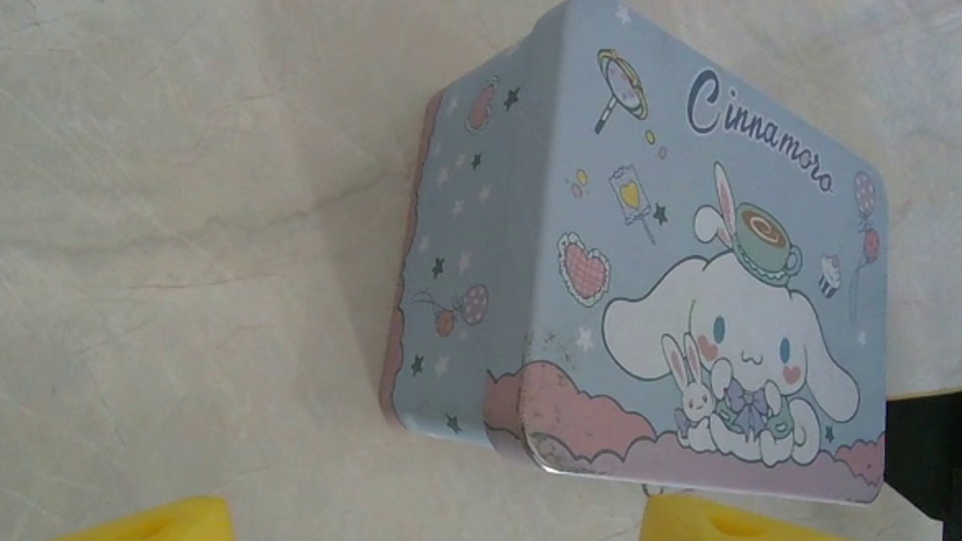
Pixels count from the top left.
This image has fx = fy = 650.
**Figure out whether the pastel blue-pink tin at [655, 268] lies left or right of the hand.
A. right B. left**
A

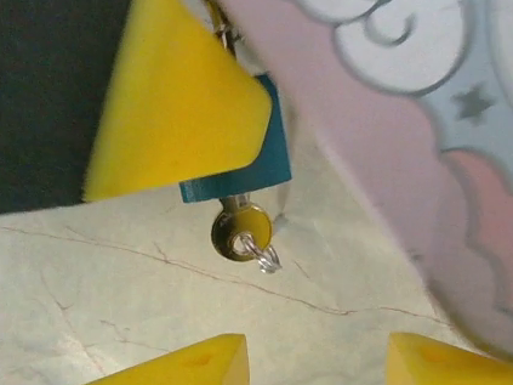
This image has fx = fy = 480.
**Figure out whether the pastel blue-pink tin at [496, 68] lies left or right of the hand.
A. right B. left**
A

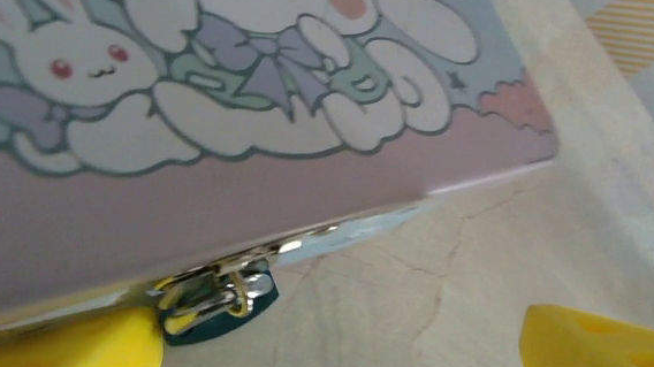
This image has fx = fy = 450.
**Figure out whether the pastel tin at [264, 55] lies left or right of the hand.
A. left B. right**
A

